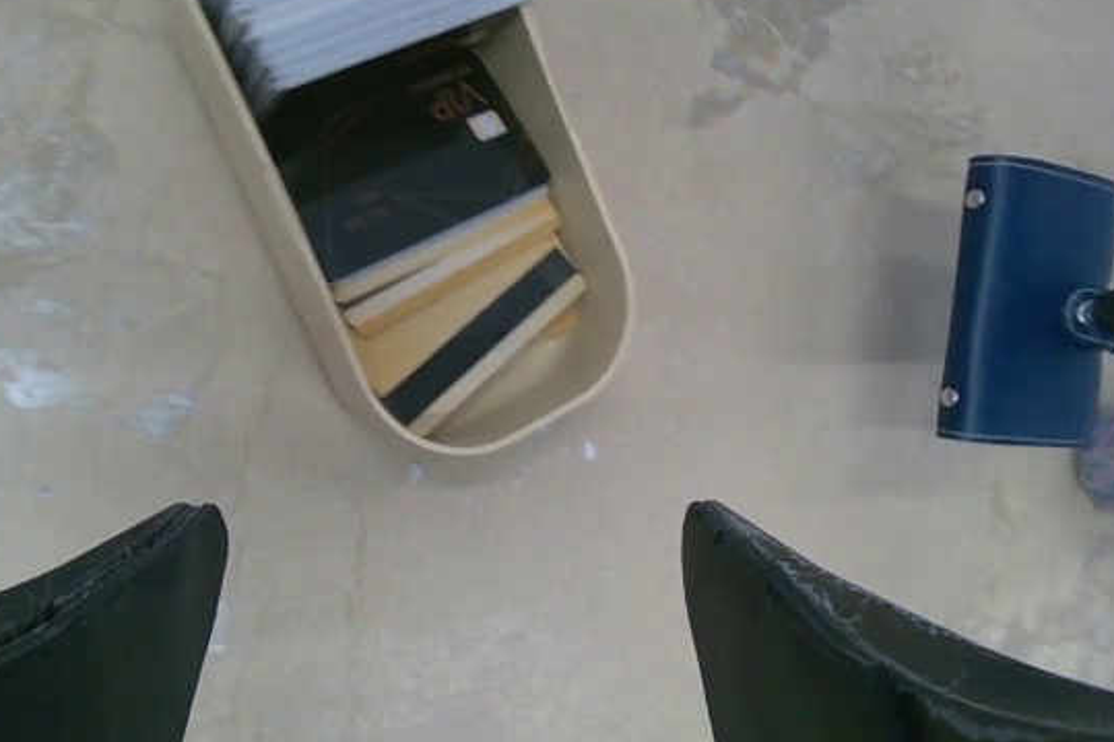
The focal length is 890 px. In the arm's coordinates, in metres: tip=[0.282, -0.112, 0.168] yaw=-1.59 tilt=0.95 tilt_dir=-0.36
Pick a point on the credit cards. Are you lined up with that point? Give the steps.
Credit cards: at (403, 180)
Going straight down, the gripper lands at: (265, 469)
Error right in the picture ≈ 0.038 m
Error up in the picture ≈ 0.095 m
Picture right, in the arm's axes = (cos(yaw), sin(yaw)) = (cos(-1.59), sin(-1.59)) = (-0.019, -1.000)
Picture up, in the arm's axes = (-sin(yaw), cos(yaw)) = (1.000, -0.019)
Move = error right * picture right + error up * picture up = 0.038 * (-0.019, -1.000) + 0.095 * (1.000, -0.019) = (0.094, -0.040) m
Goal = tip + move = (0.282, -0.112) + (0.094, -0.040) = (0.376, -0.152) m
Distance to move = sqrt(0.094^2 + (-0.040)^2) = 0.102 m
Lined up (within 0.02 m)? 0.102 >= 0.02, so no
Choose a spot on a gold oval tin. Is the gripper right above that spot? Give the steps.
Gold oval tin: at (279, 242)
Going straight down, the gripper lands at: (265, 469)
Error right in the picture ≈ -0.002 m
Error up in the picture ≈ 0.070 m
Picture right, in the arm's axes = (cos(yaw), sin(yaw)) = (cos(-1.59), sin(-1.59)) = (-0.019, -1.000)
Picture up, in the arm's axes = (-sin(yaw), cos(yaw)) = (1.000, -0.019)
Move = error right * picture right + error up * picture up = -0.002 * (-0.019, -1.000) + 0.070 * (1.000, -0.019) = (0.070, 0.001) m
Goal = tip + move = (0.282, -0.112) + (0.070, 0.001) = (0.352, -0.111) m
Distance to move = sqrt(0.070^2 + 0.001^2) = 0.070 m
Lined up (within 0.02 m)? 0.070 >= 0.02, so no
